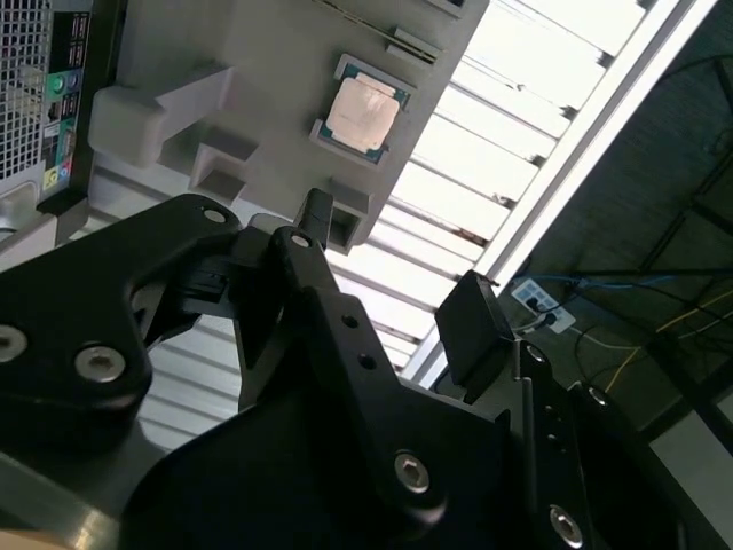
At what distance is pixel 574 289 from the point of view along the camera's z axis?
1.323 m

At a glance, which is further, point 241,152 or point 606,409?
point 241,152

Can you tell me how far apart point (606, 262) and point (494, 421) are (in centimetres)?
139.1

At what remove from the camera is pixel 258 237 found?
4.55 inches

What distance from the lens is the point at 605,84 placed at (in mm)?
320

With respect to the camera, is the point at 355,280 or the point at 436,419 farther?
the point at 355,280

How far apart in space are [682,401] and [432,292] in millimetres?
1624

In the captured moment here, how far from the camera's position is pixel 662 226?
1.248 meters

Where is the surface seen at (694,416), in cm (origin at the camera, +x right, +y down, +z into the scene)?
(114.1, 49.7, 154.9)

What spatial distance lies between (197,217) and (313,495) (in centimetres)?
6.4

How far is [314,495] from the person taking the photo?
0.201 feet

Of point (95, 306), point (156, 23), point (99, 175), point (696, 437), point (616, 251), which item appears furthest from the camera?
point (696, 437)

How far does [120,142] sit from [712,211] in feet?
4.792

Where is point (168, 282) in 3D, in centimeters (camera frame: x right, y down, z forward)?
(-3.8, 0.2, 8.8)

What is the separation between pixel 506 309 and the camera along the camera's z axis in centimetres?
140.4

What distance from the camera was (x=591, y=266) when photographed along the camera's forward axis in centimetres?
131.6

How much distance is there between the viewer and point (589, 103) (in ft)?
1.074

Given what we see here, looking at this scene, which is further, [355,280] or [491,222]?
[355,280]

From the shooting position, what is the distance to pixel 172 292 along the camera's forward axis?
0.327 ft

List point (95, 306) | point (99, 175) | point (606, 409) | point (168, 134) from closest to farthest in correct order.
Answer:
point (95, 306)
point (606, 409)
point (168, 134)
point (99, 175)

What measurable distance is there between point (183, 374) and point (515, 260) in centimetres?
35.2

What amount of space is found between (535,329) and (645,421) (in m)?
0.645

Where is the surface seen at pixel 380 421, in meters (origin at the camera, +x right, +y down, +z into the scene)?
(0.002, 0.022, 0.066)
